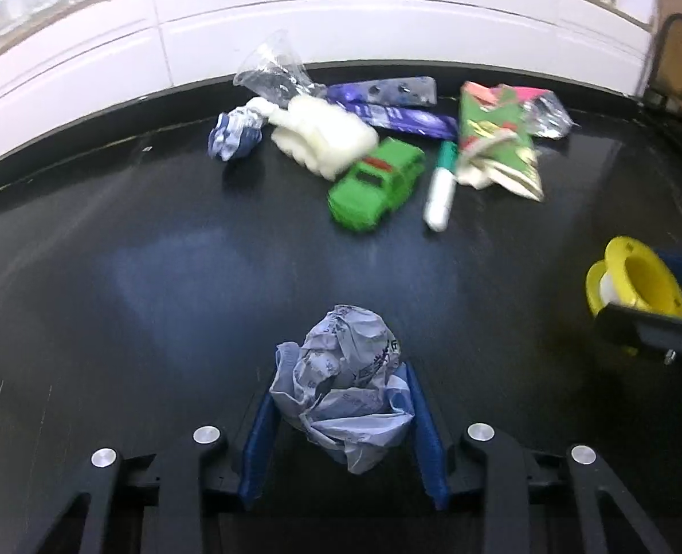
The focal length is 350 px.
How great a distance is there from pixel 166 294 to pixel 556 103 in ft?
1.301

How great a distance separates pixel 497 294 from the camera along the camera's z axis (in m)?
0.183

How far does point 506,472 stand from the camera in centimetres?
6.1

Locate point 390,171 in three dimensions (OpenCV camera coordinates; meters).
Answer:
(0.031, -0.066, 0.211)

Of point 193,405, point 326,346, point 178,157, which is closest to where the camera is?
point 326,346

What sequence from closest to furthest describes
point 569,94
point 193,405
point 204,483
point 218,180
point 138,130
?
point 204,483 → point 193,405 → point 218,180 → point 138,130 → point 569,94

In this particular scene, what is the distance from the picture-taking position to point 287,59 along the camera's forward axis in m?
0.293

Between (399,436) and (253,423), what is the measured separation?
42mm

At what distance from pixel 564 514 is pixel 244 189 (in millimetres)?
251

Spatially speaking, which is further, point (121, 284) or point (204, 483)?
point (121, 284)

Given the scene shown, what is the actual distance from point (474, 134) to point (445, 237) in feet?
0.280

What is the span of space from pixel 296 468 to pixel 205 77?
35.4 cm

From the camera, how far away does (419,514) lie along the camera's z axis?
0.116 m

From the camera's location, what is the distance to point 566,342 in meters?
0.163

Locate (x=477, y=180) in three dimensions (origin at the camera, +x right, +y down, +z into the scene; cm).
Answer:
(9.9, -7.1, 23.7)

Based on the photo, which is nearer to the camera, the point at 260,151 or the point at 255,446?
the point at 255,446

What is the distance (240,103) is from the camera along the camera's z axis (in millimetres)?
317

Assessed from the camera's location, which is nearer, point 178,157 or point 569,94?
point 178,157

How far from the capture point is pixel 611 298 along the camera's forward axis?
0.387 feet

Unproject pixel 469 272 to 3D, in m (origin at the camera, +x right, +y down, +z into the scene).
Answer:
(0.074, -0.003, 0.193)

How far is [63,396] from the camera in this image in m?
0.142

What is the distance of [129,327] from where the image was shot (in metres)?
0.172

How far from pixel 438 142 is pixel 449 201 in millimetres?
82
